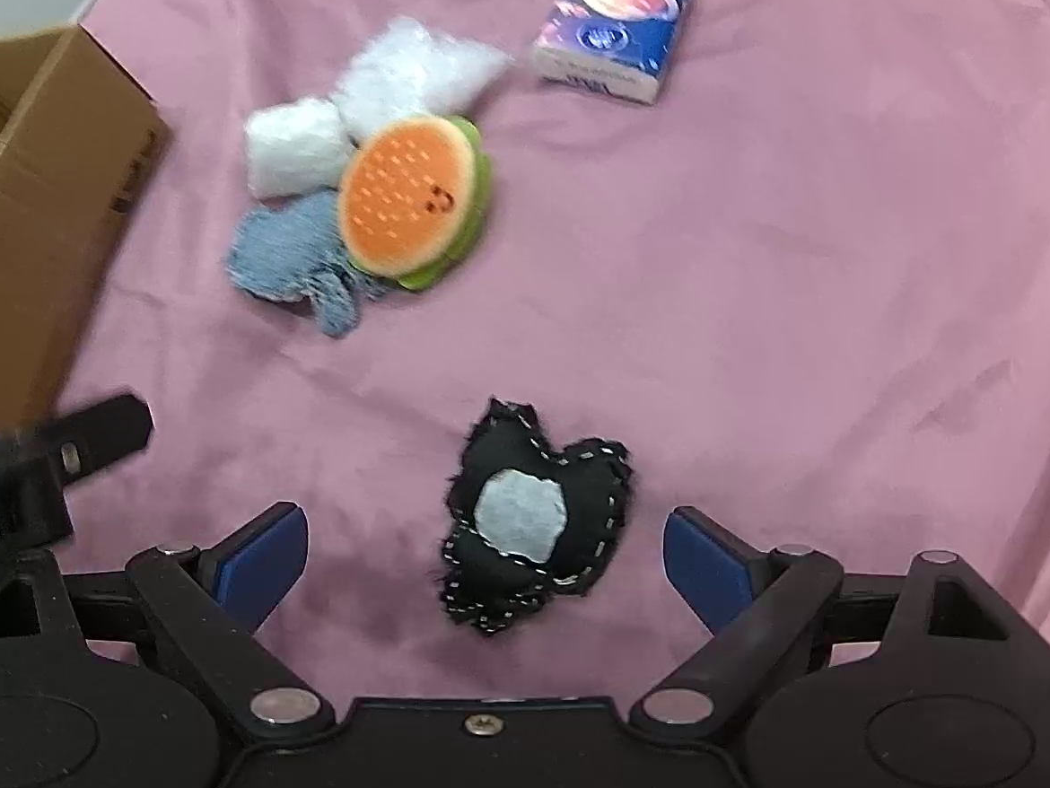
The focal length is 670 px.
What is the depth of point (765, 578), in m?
0.095
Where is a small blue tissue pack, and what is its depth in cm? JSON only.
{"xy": [607, 37], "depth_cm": 23.2}
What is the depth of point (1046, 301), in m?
0.170
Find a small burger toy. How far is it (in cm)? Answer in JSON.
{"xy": [417, 182], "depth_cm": 21.4}
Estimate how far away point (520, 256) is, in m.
0.228
